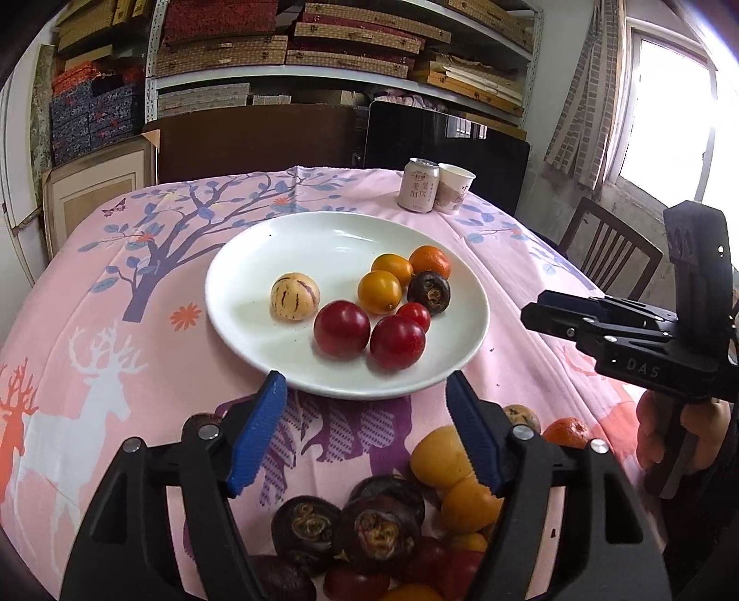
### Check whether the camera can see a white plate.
Yes.

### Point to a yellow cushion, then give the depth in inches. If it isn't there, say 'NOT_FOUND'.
NOT_FOUND

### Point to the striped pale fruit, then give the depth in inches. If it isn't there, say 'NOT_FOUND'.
294,296, 8.4 inches

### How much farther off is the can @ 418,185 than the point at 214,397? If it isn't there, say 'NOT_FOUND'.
11.0 inches.

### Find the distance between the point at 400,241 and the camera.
13.4 inches.

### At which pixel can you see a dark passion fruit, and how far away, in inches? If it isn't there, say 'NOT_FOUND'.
428,291, 9.8 inches

